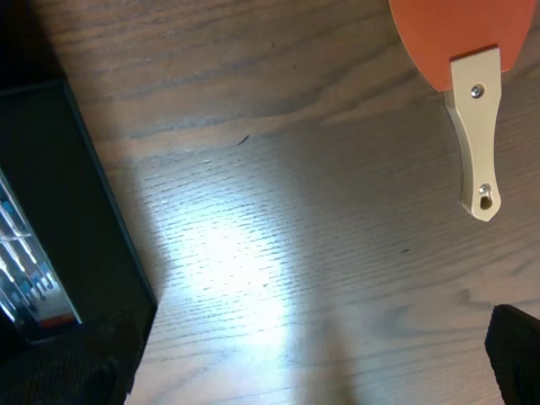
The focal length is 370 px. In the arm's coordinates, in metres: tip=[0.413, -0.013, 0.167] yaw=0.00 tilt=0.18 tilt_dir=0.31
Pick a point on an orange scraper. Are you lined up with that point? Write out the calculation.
Orange scraper: at (462, 35)
Going straight down, the gripper lands at: (269, 158)
Gap right in the picture ~ 0.124 m
Gap up in the picture ~ 0.081 m
Picture right, in the arm's axes = (cos(yaw), sin(yaw)) = (cos(0.00), sin(0.00)) = (1.000, 0.000)
Picture up, in the arm's axes = (-sin(yaw), cos(yaw)) = (0.000, 1.000)
Move = gap right * picture right + gap up * picture up = 0.124 * (1.000, 0.000) + 0.081 * (0.000, 1.000) = (0.124, 0.081) m
New position = tip + move = (0.413, -0.013) + (0.124, 0.081) = (0.537, 0.068) m
Length of the move = sqrt(0.124**2 + 0.081**2) = 0.148 m
Lined up (within 0.02 m)? 0.148 >= 0.02, so no
